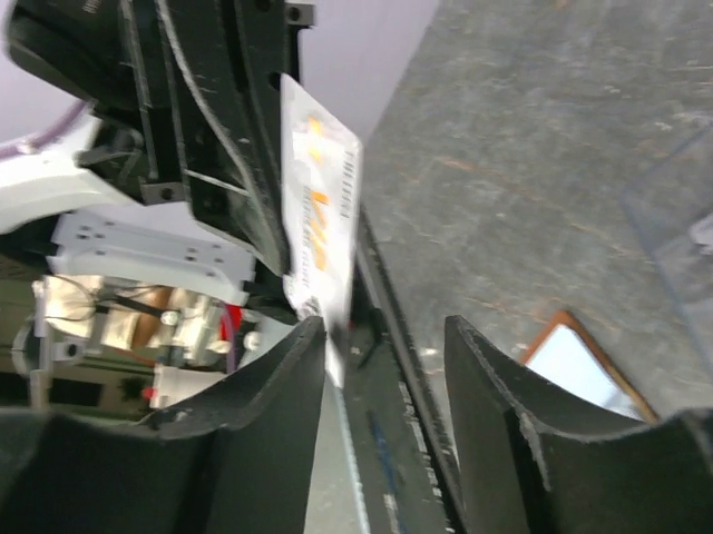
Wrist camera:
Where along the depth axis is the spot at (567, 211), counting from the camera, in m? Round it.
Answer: Roughly 0.35 meters from the viewpoint.
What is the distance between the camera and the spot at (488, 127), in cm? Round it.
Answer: The spot at (488, 127) sits about 47 centimeters away.
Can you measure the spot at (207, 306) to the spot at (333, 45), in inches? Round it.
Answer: About 39 inches apart.
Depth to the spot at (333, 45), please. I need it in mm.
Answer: It's 719 millimeters away.
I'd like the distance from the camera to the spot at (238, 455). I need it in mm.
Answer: I'd estimate 68 millimeters.
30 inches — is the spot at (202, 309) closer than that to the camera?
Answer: No
